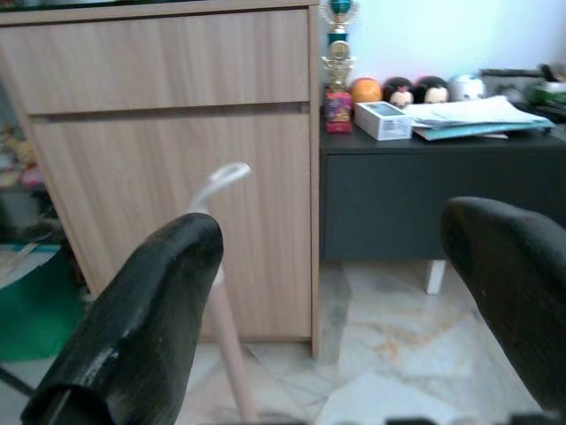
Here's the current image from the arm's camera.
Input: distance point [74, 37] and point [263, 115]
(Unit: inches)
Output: ~13.2 in
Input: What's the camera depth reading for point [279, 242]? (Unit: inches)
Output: ~31.2 in
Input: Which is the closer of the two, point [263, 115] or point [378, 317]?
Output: point [263, 115]
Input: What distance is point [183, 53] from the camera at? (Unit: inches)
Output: ~23.8 in
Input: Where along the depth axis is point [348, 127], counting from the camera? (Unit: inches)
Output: ~37.7 in
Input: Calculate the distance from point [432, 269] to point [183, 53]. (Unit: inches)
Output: ~36.7 in
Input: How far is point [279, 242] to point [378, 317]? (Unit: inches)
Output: ~19.6 in
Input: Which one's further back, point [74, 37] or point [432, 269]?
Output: point [432, 269]
